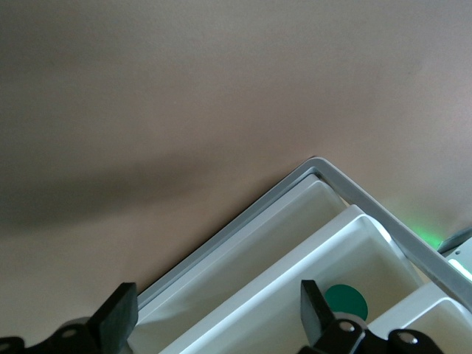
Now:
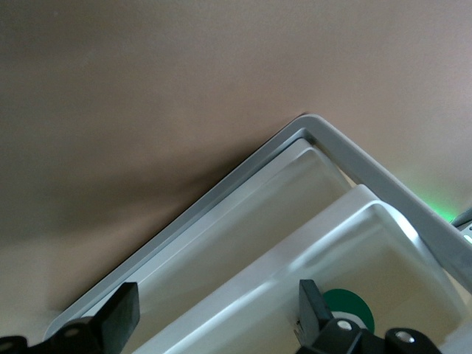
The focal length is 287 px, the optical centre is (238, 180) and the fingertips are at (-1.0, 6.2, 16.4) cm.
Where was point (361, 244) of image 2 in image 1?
[356, 249]
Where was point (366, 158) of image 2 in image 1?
[358, 187]
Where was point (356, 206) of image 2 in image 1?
[351, 219]
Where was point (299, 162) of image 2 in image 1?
[309, 191]
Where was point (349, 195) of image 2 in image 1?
[346, 211]
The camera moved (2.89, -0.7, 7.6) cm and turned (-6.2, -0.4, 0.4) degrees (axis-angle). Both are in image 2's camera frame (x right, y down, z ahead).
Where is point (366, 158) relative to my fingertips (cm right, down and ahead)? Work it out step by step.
Match in image 1: (358, 187)
Lens distortion: small
Without the rotation = (358, 187) rotated by (6.2, 0.4, -0.4) degrees = (361, 155)
Parallax in x = 361 - 366 = -5 px, too small to triangulate
Depth: about 17.1 cm
Right of the camera = (x - centre x) * depth / focal length = (366 - 238) * 17.1 / 287 = 7.6 cm
Down from the camera = (y - centre y) * depth / focal length = (158 - 180) * 17.1 / 287 = -1.3 cm
Offset = (right, down, depth) - fingertips = (7.6, -1.3, 17.1) - (-1.0, 6.2, 16.4) = (8.6, -7.5, 0.7) cm
If I closed now, would that point be between the fingertips? no
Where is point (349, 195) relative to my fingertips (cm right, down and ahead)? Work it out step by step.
Match in image 1: (346, 211)
Lens distortion: small, but the parallax is too slight for a reliable depth
Depth: about 14.9 cm
Right of the camera = (x - centre x) * depth / focal length = (349 - 238) * 14.9 / 287 = 5.8 cm
Down from the camera = (y - centre y) * depth / focal length = (195 - 180) * 14.9 / 287 = 0.8 cm
Offset = (right, down, depth) - fingertips = (5.8, 0.8, 14.9) - (-1.0, 6.2, 16.4) = (6.8, -5.4, -1.5) cm
If I closed now, would that point be between the fingertips? no
